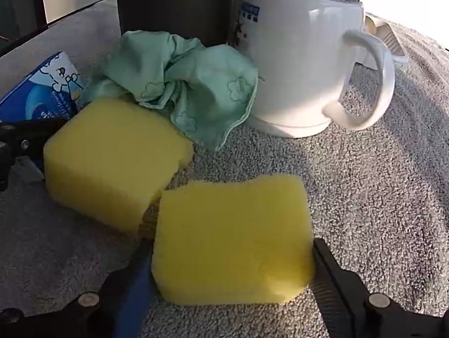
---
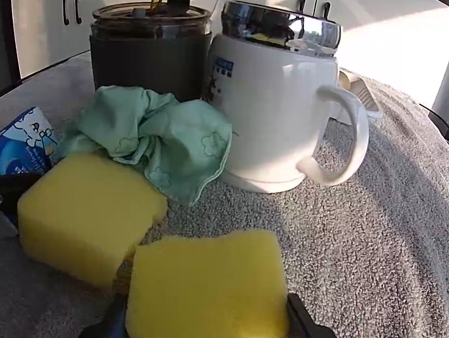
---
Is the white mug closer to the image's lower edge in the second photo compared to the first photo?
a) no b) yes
b) yes
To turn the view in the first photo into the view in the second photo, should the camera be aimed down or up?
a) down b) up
b) up
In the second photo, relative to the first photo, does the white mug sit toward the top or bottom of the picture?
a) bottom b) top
a) bottom
